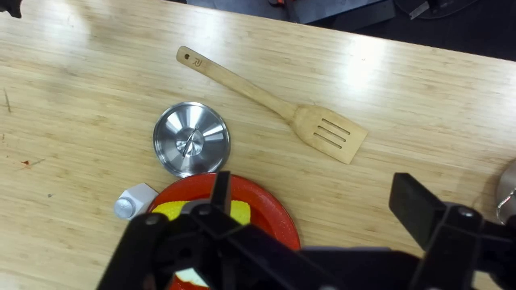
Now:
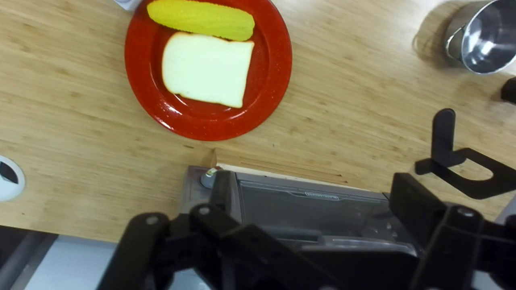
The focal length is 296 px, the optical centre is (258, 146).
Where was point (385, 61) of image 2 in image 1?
hidden
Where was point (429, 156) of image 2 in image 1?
out of view
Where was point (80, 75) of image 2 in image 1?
[109, 264]
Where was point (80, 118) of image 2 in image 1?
out of view
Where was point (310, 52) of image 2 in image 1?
[322, 227]
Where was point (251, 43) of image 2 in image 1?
hidden
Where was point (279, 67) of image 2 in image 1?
hidden
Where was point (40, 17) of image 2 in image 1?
[80, 221]
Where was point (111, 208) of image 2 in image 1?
out of view
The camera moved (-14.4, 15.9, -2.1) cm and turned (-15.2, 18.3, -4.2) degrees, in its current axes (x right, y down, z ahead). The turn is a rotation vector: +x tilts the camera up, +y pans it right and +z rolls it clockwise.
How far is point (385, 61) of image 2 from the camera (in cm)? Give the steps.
Match in image 1: hidden, so can't triangulate
Depth ≈ 52.5 cm
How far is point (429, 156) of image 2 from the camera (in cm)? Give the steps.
Match in image 1: out of view, so can't triangulate
Depth ≈ 63.5 cm
